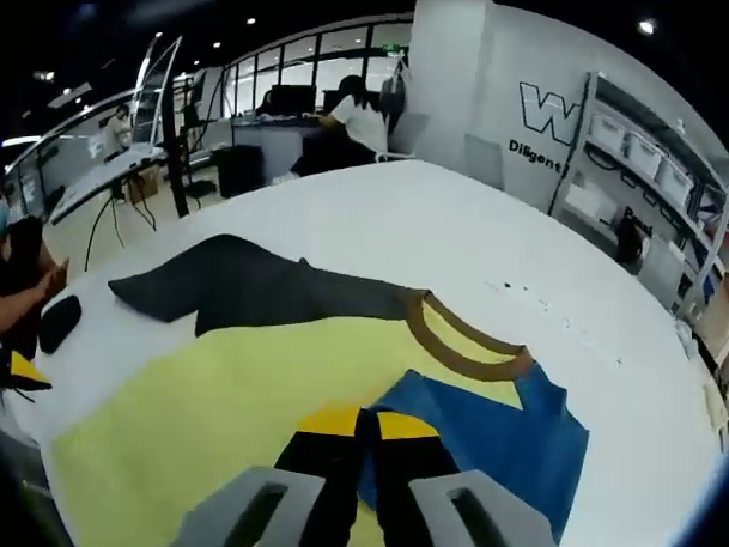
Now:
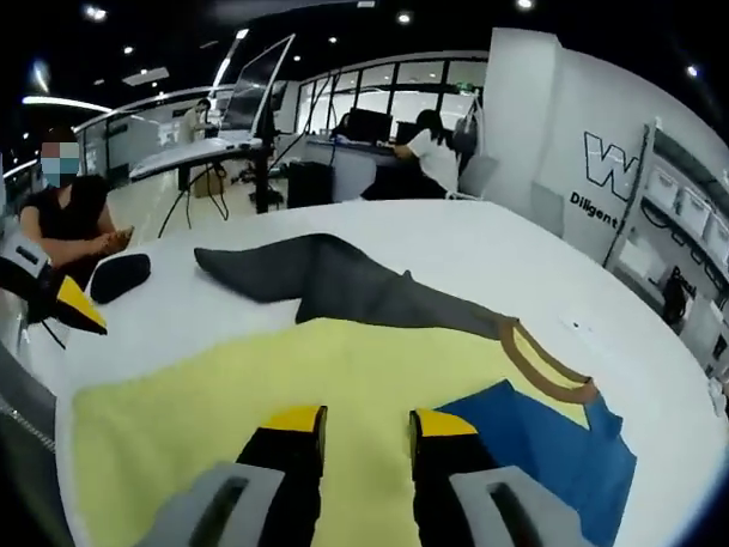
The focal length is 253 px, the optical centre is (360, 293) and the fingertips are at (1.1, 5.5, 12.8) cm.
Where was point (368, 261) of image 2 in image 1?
[264, 255]
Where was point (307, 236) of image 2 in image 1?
[206, 241]
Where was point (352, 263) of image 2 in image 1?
[248, 262]
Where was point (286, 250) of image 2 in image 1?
[187, 261]
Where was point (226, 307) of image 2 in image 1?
[139, 333]
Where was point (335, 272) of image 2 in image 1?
[232, 275]
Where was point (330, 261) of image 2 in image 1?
[228, 264]
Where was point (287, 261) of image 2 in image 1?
[189, 273]
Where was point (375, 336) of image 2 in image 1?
[267, 339]
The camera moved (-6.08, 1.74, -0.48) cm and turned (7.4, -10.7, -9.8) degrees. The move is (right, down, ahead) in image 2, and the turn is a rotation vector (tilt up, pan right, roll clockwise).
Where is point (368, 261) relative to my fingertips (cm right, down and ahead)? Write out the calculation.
Match in image 1: (264, 255)
Lens distortion: too large to triangulate
Depth: about 29.5 cm
Right of the camera = (x - centre x) * depth / focal length = (368 - 360) * 29.5 / 253 = 0.9 cm
Down from the camera = (y - centre y) * depth / focal length = (261 - 293) * 29.5 / 253 = -3.7 cm
From the fingertips = (right, down, depth) - fingertips = (0.9, -3.7, 29.5) - (1.1, 5.5, 12.8) = (-0.2, -9.2, 16.7) cm
Between the fingers? no
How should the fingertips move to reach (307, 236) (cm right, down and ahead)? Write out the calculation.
Match in image 1: (206, 241)
Lens distortion: too large to triangulate
Depth: about 32.7 cm
Right of the camera: about -7.2 cm
Down from the camera: about -7.6 cm
From the fingertips = (right, down, depth) - fingertips = (-7.2, -7.6, 32.7) - (1.1, 5.5, 12.8) = (-8.3, -13.1, 19.9) cm
Between the fingers? no
